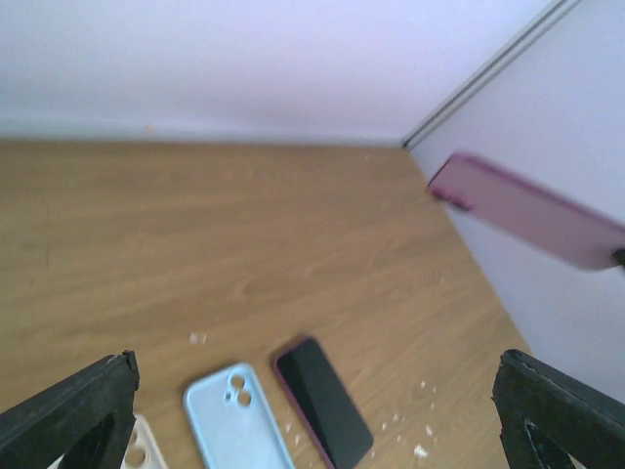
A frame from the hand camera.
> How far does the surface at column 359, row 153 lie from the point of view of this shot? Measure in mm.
762 millimetres.
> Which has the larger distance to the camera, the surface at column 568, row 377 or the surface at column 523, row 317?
The surface at column 523, row 317.
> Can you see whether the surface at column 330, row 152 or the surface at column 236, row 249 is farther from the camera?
The surface at column 330, row 152.
